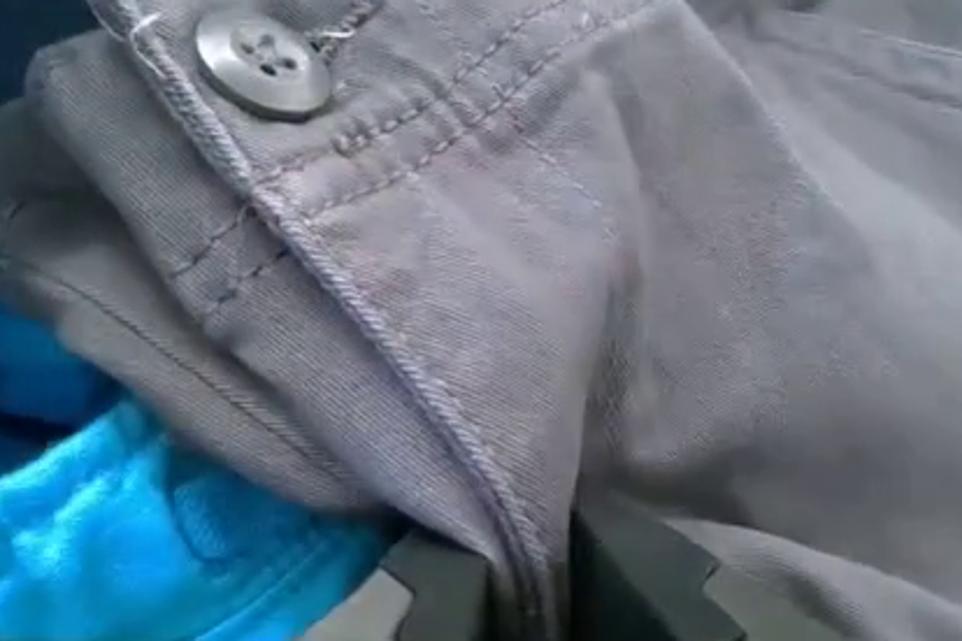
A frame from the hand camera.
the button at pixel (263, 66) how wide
1.7 cm
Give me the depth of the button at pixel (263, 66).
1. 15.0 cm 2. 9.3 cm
2
